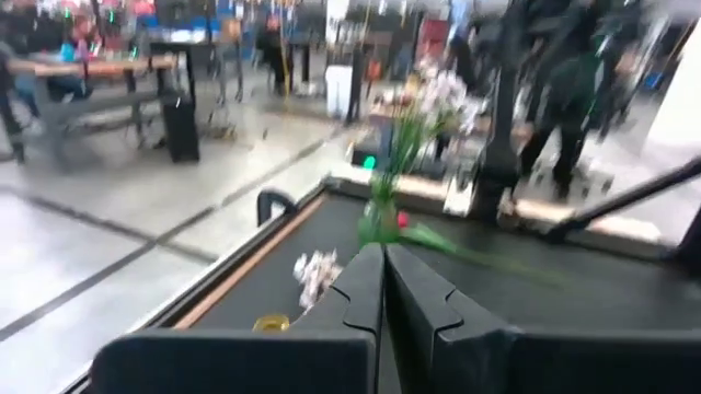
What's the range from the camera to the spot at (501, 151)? Around 0.692 m
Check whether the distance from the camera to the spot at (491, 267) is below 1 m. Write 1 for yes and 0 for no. 1
